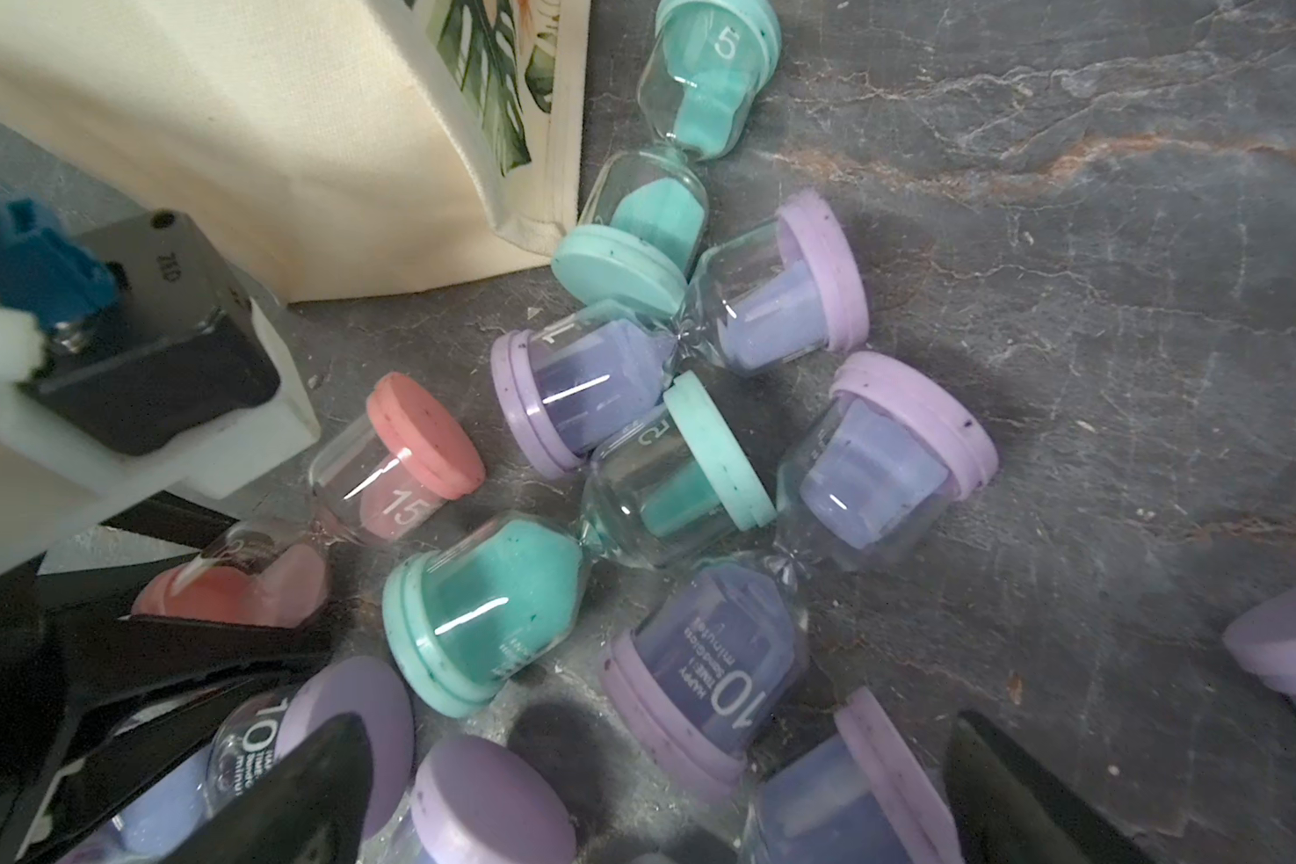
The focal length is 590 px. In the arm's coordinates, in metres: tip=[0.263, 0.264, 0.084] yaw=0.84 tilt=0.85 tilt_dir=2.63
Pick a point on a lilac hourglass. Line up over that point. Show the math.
Lilac hourglass: pixel (707, 655)
Where the gripper would land: (703, 738)
Offset right in the image ≈ 0.002 m
Offset up in the image ≈ 0.015 m
Image right, in the arm's axes = (cos(yaw), sin(yaw)) = (cos(0.84), sin(0.84)) = (0.667, 0.745)
Image up, in the arm's axes = (-sin(yaw), cos(yaw)) = (-0.745, 0.667)
Move = offset right × image right + offset up × image up = 0.002 × (0.667, 0.745) + 0.015 × (-0.745, 0.667) = (-0.010, 0.011) m
Target = tip + move = (0.263, 0.264) + (-0.010, 0.011) = (0.253, 0.275) m
Length of the move = √((-0.010)² + 0.011²) = 0.015 m
Lined up to begin with (within 0.02 m)? 0.015 < 0.02, so yes
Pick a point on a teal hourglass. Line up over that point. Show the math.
Teal hourglass: pixel (487, 607)
Where the gripper would land: (703, 738)
Offset right in the image ≈ -0.055 m
Offset up in the image ≈ 0.026 m
Image right, in the arm's axes = (cos(yaw), sin(yaw)) = (cos(0.84), sin(0.84)) = (0.667, 0.745)
Image up, in the arm's axes = (-sin(yaw), cos(yaw)) = (-0.745, 0.667)
Move = offset right × image right + offset up × image up = -0.055 × (0.667, 0.745) + 0.026 × (-0.745, 0.667) = (-0.056, -0.024) m
Target = tip + move = (0.263, 0.264) + (-0.056, -0.024) = (0.207, 0.240) m
Length of the move = √((-0.056)² + (-0.024)²) = 0.061 m
Lined up to begin with (within 0.02 m)? 0.061 ≥ 0.02, so no
